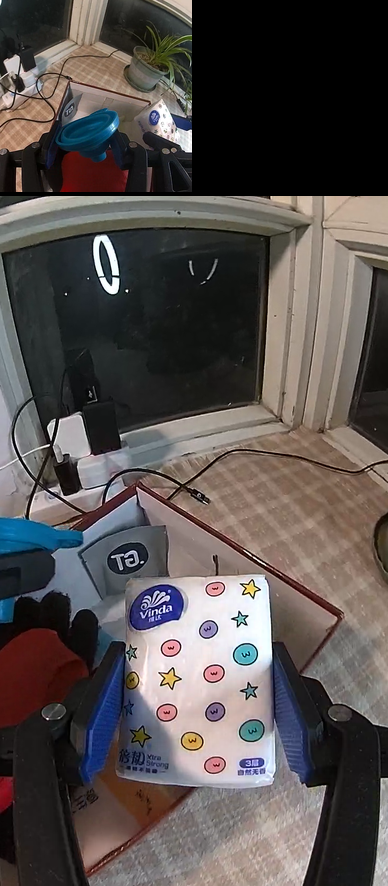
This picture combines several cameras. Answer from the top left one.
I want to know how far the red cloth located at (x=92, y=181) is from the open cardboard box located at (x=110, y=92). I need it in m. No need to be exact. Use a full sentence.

In the real scene, the red cloth located at (x=92, y=181) and the open cardboard box located at (x=110, y=92) are separated by 0.17 m, point to point.

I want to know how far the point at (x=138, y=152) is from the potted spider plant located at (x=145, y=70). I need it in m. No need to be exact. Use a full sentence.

In the real scene, the point at (x=138, y=152) and the potted spider plant located at (x=145, y=70) are separated by 0.33 m, point to point.

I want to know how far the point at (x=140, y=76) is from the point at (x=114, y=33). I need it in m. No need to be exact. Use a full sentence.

In the real scene, the point at (x=140, y=76) and the point at (x=114, y=33) are separated by 0.27 m, point to point.

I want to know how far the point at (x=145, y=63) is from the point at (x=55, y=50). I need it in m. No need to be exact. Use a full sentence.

In the real scene, the point at (x=145, y=63) and the point at (x=55, y=50) are separated by 0.35 m, point to point.

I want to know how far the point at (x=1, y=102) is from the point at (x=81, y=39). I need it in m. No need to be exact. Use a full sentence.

In the real scene, the point at (x=1, y=102) and the point at (x=81, y=39) are separated by 0.44 m, point to point.

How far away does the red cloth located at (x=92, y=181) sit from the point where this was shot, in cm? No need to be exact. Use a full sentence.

The z-distance from the camera to the red cloth located at (x=92, y=181) is 12 cm.

